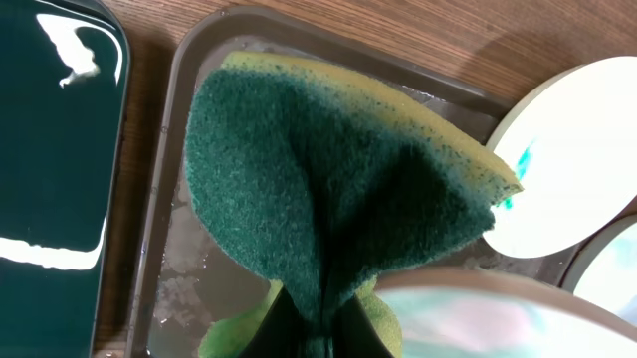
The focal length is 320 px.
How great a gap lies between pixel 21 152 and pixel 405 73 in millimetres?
246

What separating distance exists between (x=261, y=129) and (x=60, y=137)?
18.0 centimetres

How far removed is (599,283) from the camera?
381 mm

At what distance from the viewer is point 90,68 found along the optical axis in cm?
18.2

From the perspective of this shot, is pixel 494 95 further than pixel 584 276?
No

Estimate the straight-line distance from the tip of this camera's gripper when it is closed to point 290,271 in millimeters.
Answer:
24

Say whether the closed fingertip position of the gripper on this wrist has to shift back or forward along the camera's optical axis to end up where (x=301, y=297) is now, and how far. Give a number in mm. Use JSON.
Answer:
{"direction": "back", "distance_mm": 20}

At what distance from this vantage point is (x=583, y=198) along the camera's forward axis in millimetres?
311

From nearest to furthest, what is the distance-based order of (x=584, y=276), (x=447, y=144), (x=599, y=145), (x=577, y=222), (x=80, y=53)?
1. (x=447, y=144)
2. (x=80, y=53)
3. (x=599, y=145)
4. (x=577, y=222)
5. (x=584, y=276)

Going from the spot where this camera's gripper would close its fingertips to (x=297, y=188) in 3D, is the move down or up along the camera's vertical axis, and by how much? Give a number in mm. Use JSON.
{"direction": "up", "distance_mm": 32}

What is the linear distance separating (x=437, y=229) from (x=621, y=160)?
336 millimetres

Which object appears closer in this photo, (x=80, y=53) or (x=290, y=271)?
(x=290, y=271)

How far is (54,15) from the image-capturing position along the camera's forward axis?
0.170 metres

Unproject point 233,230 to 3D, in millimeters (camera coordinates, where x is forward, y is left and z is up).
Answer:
(79, 21, -12)

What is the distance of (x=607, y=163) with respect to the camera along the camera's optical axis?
0.296 metres

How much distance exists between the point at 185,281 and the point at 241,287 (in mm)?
42

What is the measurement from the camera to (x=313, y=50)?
21.1 cm

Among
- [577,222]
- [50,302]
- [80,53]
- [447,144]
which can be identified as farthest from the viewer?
[577,222]

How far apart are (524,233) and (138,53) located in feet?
1.156

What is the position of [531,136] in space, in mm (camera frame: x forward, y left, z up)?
(268, -178, 36)

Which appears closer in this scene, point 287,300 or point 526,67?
point 287,300

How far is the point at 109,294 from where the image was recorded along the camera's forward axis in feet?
0.754

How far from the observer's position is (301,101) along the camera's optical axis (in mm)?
77

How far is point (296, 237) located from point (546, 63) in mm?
301

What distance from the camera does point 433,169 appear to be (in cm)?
7.1

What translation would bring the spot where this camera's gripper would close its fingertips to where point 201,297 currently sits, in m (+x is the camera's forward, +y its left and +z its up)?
(0.155, 0.091, -0.058)

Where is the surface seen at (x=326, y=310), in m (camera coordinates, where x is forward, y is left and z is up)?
(0.075, -0.002, -0.030)
